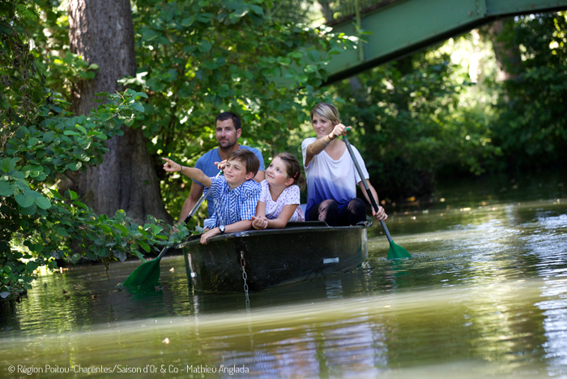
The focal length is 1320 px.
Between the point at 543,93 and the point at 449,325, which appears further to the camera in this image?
the point at 543,93

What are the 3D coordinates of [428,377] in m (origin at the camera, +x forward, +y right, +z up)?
(4.93, 0.55, -0.70)

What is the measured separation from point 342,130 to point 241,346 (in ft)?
16.1

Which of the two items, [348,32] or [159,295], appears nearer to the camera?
[159,295]

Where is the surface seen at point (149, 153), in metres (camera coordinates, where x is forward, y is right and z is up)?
(19.17, -1.95, 0.52)

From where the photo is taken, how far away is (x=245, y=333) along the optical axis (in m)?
7.01

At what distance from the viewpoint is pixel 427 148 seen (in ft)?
123

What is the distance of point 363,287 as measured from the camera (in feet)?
31.0

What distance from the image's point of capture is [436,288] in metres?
8.66

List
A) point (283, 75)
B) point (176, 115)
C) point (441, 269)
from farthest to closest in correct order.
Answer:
point (283, 75) > point (176, 115) > point (441, 269)

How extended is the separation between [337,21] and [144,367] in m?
20.5

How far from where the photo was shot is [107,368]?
6105 mm

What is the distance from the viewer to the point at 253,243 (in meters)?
9.48

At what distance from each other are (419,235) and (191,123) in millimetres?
4484

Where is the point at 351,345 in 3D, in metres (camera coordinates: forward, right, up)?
(6.02, 0.31, -0.71)

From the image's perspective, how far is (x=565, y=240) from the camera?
12055 mm

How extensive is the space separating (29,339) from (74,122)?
282 cm

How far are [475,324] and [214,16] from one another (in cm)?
1170

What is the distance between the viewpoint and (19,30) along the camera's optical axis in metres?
11.1

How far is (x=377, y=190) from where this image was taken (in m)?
36.4

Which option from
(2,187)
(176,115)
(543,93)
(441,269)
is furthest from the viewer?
(543,93)

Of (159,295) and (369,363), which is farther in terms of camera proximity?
(159,295)

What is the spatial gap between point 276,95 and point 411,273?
922cm
